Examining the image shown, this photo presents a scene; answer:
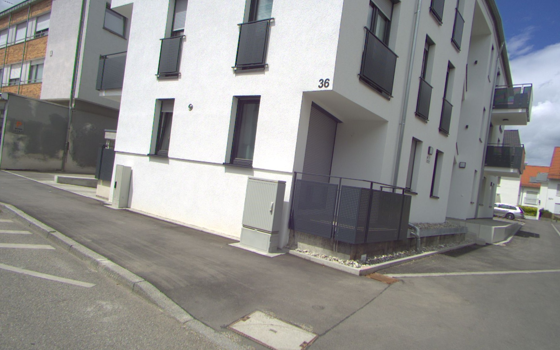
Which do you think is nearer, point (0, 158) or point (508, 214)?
point (0, 158)

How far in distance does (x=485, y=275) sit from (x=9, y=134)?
62.0ft

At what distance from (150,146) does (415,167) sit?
802cm

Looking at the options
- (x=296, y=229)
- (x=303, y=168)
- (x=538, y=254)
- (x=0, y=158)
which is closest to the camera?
(x=296, y=229)

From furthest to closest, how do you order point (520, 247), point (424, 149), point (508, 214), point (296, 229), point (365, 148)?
point (508, 214) → point (520, 247) → point (424, 149) → point (365, 148) → point (296, 229)

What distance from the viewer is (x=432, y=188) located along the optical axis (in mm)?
10910

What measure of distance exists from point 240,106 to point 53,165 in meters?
13.6

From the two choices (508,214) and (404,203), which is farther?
(508,214)

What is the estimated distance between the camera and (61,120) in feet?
51.9

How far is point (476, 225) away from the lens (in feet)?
39.7

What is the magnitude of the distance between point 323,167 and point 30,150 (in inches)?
585

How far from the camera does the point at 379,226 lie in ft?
20.2

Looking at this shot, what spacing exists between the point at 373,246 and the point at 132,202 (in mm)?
6926

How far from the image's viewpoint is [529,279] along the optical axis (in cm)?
678

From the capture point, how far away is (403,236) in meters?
7.03

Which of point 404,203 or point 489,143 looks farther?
point 489,143

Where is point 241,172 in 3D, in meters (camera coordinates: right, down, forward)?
(-0.90, -0.07, 7.04)

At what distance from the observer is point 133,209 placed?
897cm

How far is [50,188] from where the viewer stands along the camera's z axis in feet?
36.4

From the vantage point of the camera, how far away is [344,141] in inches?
333

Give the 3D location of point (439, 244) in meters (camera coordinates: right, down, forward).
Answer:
(4.82, 2.03, 9.23)

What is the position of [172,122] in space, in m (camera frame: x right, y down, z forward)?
(-3.23, -1.52, 9.24)

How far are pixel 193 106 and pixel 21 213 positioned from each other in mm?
4441
